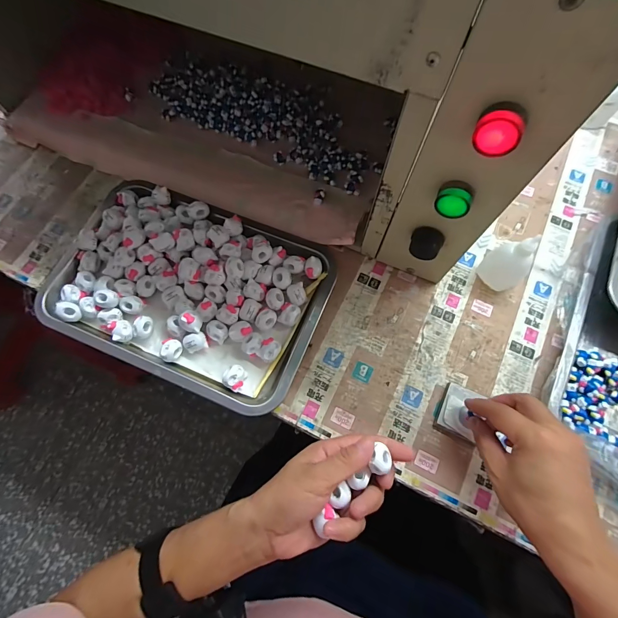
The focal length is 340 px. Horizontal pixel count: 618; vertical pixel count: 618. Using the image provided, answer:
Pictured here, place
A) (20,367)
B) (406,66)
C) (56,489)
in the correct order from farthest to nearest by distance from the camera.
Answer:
(20,367) > (56,489) > (406,66)

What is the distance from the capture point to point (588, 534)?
0.230 m

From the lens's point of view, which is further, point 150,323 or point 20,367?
point 20,367

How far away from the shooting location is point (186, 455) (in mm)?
982

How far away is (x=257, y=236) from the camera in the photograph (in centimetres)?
40.8

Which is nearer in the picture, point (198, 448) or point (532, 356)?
point (532, 356)

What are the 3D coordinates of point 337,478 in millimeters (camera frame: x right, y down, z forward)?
(23, 136, 264)

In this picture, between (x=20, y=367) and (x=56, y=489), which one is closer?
(x=56, y=489)

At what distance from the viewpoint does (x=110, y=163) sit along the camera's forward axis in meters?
0.464

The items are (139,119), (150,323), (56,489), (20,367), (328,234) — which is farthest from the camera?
(20,367)

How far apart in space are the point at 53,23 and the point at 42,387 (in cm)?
104.8

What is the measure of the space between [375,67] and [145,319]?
319mm

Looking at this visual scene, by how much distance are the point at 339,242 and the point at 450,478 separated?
28.5 cm

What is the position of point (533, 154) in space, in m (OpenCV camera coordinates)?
(0.149, -0.102, 0.229)

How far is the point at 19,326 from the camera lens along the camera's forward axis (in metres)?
1.087

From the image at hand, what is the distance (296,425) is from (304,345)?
84mm

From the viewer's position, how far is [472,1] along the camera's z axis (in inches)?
6.98

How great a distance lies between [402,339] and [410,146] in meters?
0.204

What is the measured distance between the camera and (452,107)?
0.226 meters

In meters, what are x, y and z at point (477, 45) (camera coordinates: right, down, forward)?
(0.092, -0.144, 0.191)

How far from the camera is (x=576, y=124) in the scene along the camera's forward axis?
0.668 feet

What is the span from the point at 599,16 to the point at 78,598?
51.9cm

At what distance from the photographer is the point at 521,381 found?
0.374 metres
